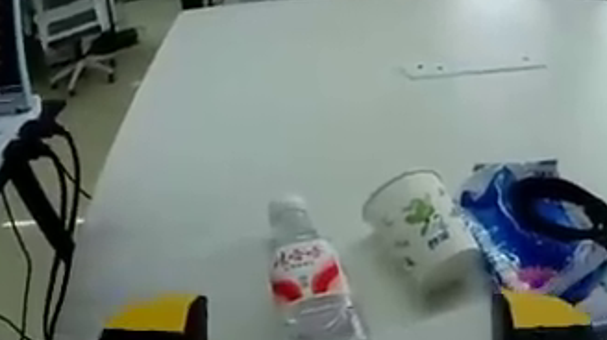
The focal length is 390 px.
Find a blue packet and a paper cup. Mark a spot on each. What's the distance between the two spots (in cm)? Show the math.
Blue packet: at (526, 261), depth ≈ 28.1 cm
Paper cup: at (419, 224), depth ≈ 27.5 cm
Offset in the image plane ≈ 10.1 cm
Depth offset = 28.1 - 27.5 = 0.6 cm
Total distance = sqrt(offset in the image plane^2 + depth offset^2) = sqrt(10.1^2 + 0.6^2) = 10.1 cm
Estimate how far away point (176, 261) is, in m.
0.304
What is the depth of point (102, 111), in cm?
219.0
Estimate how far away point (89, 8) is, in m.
2.138
